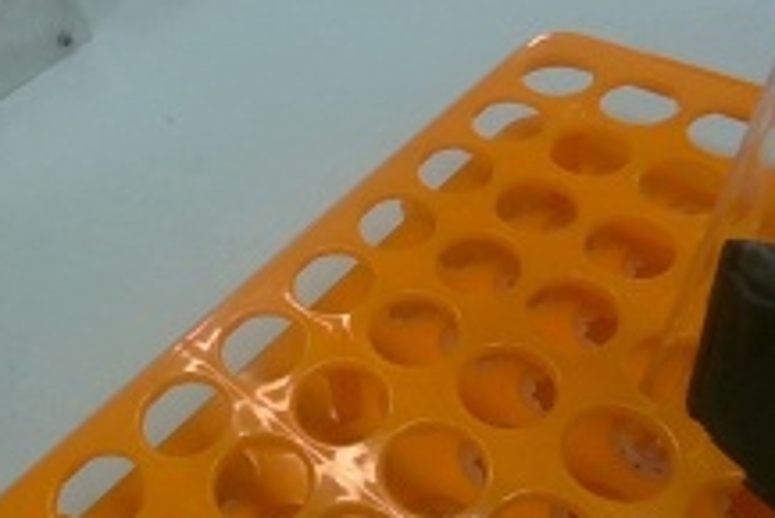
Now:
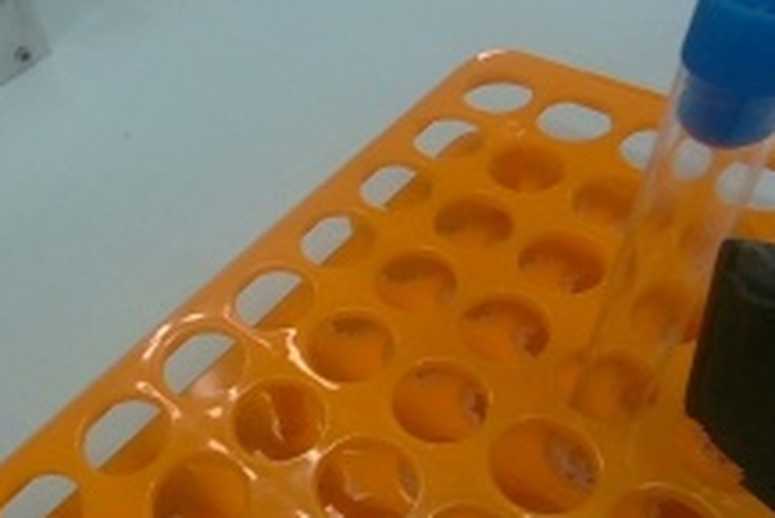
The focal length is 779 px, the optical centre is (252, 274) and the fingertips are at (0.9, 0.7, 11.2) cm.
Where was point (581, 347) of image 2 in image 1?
[654, 334]
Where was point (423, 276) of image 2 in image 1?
[483, 261]
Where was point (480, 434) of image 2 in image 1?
[549, 419]
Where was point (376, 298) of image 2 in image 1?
[437, 281]
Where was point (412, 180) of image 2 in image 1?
[469, 163]
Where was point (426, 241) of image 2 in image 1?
[487, 224]
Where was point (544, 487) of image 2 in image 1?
[610, 477]
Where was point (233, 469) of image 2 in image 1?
[295, 452]
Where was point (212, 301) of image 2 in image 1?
[268, 284]
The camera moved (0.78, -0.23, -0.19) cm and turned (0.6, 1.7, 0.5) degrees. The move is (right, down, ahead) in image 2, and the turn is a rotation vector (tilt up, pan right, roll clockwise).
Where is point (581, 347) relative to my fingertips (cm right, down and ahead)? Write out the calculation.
Same point in image 1: (654, 334)
Lens distortion: small
Without the rotation = (654, 334) rotated by (-0.6, -1.7, -0.5) degrees = (626, 338)
Disparity in x = 626 - 581 = 45 px
Pixels from centre = 626 - 252 = 374 px
Depth = (focal length · move right - pixels from centre · move ahead) / disparity = (779 · 0.78 - 374 · (-0.19)) / 45 = (607.62 - (-71.06)) / 45 = 678.68 / 45 = 15.1 cm
Right of the camera = (x - centre x) · depth / focal length = (581 - 252) · 15.1 / 779 = 6.4 cm
Down from the camera = (y - centre y) · depth / focal length = (347 - 274) · 15.1 / 779 = 1.4 cm
From the fingertips = (right, down, depth) - fingertips = (6.4, 1.4, 15.1) - (0.9, 0.7, 11.2) = (5.5, 0.7, 3.9) cm
Between the fingers? no
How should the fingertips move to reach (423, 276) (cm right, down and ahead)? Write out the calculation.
Same point in image 1: (483, 261)
Lens distortion: small
Without the rotation = (483, 261) rotated by (-0.6, -1.7, -0.5) degrees = (458, 267)
Disparity in x = 458 - 423 = 35 px
Pixels from centre = 458 - 252 = 206 px
Depth = (focal length · move right - pixels from centre · move ahead) / disparity = (779 · 0.78 - 206 · (-0.19)) / 35 = (607.62 - (-39.14)) / 35 = 646.76 / 35 = 18.5 cm
Right of the camera = (x - centre x) · depth / focal length = (423 - 252) · 18.5 / 779 = 4.1 cm
Down from the camera = (y - centre y) · depth / focal length = (276 - 274) · 18.5 / 779 = 0.0 cm
From the fingertips = (right, down, depth) - fingertips = (4.1, 0.0, 18.5) - (0.9, 0.7, 11.2) = (3.2, -0.7, 7.3) cm
Between the fingers? no
